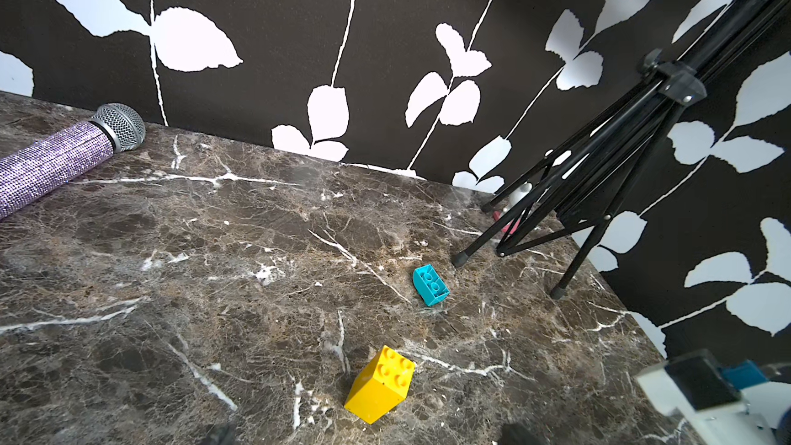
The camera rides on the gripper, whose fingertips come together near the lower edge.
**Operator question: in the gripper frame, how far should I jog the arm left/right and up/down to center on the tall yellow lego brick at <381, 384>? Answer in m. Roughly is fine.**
0.01 m right, 0.11 m down.

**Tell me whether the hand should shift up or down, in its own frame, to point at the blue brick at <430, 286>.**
Down.

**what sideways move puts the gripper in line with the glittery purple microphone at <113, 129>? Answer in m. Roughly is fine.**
0.29 m left.

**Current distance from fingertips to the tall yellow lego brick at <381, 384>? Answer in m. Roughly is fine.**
0.16 m.

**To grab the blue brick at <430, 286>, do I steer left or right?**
Right.

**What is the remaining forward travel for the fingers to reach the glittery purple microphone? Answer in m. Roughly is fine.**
0.32 m.

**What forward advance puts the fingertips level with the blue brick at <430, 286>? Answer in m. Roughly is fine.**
0.30 m.

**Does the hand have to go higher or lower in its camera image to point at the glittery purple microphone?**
Up.

